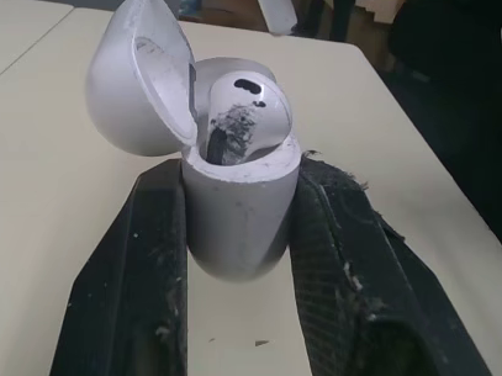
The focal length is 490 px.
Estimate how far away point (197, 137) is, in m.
0.081
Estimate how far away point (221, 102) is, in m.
0.082
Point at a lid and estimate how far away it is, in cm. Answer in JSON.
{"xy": [142, 75], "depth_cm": 7.5}
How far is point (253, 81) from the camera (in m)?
0.083
